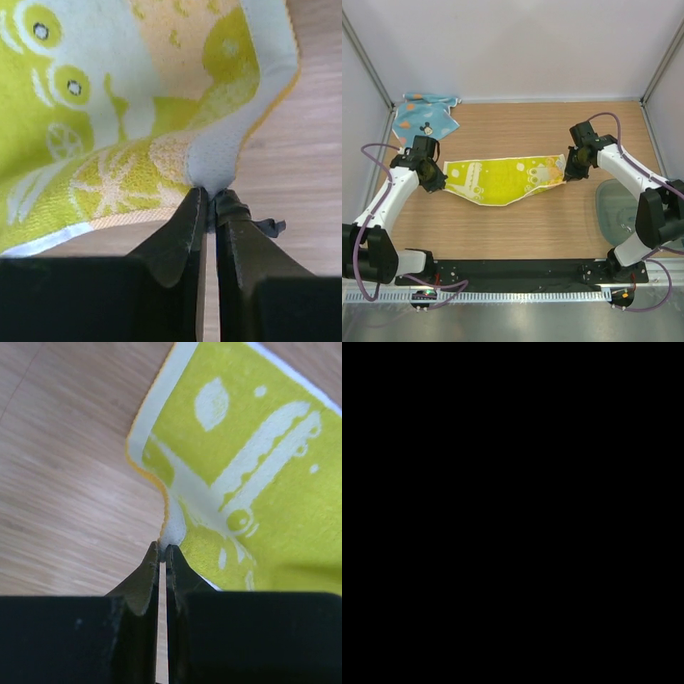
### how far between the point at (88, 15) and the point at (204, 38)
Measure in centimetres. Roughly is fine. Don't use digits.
Six centimetres

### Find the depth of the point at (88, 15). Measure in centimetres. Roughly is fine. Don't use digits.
Twenty-two centimetres

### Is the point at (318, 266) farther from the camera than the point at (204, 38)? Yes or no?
Yes

